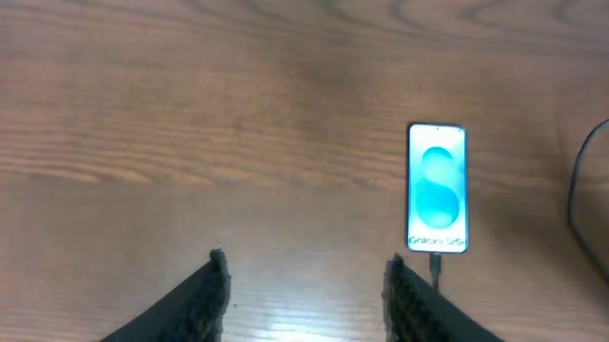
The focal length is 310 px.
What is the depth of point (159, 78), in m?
0.38
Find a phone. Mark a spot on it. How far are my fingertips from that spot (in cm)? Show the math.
Where the fingertips would meet: pixel (303, 280), depth ≈ 9.5 cm
Phone: pixel (436, 141), depth ≈ 38.6 cm
Forward = object depth − fingertip depth = 38.6 − 9.5 = 29.1 cm
Right of the fingertips ≈ 16.3 cm
Down from the fingertips ≈ -7.2 cm
Straight-line distance = √(forward² + right² + down²) = √(29.1² + 16.3² + (-7.2)²) = 34.1 cm
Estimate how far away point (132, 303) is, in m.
0.34
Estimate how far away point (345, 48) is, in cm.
40.3
